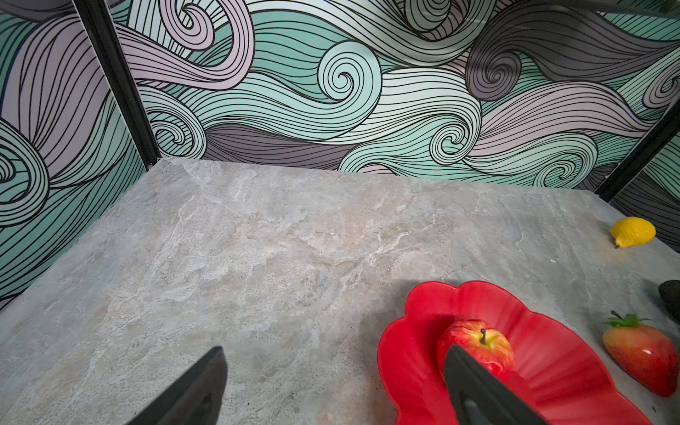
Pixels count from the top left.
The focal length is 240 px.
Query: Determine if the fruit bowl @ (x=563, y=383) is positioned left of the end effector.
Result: Nope
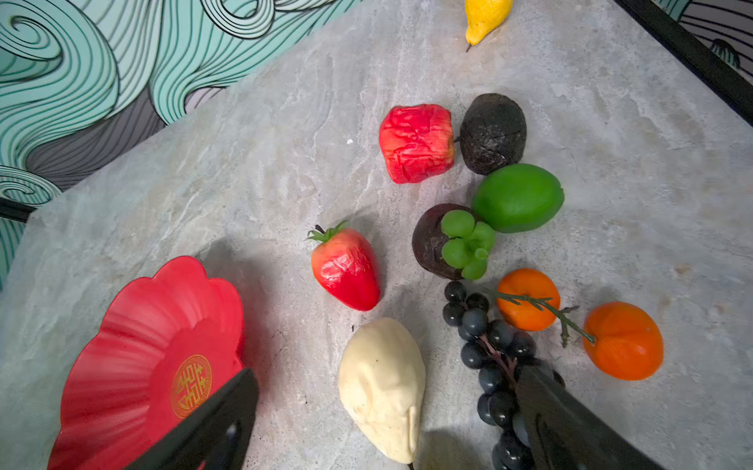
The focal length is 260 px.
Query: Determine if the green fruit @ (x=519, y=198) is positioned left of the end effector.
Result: Nope
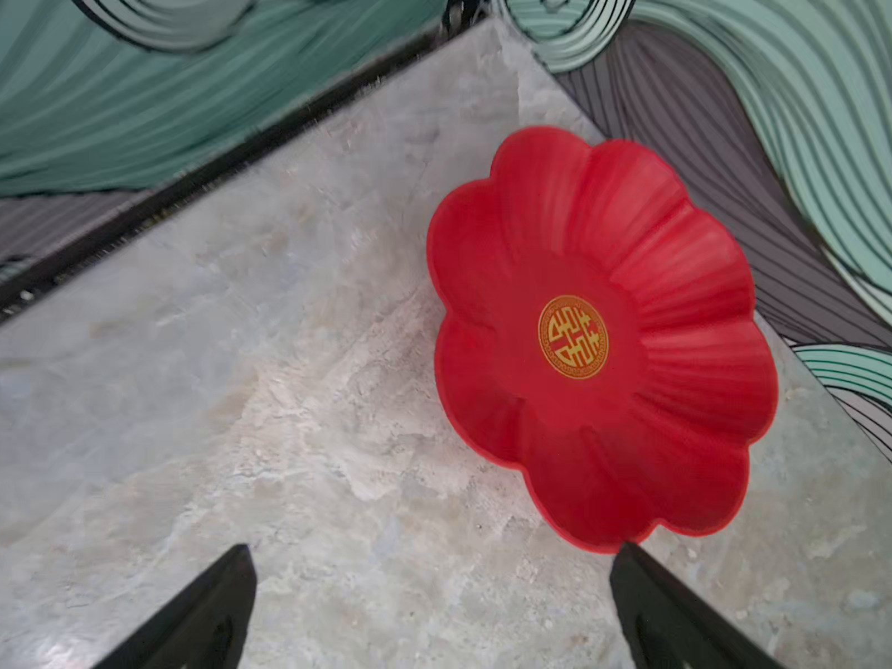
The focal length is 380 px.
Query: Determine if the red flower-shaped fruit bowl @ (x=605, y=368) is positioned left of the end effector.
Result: Nope
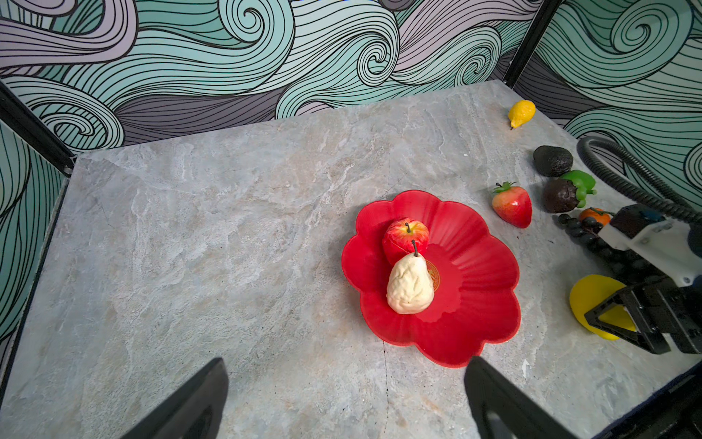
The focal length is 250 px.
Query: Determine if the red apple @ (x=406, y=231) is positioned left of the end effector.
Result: Nope
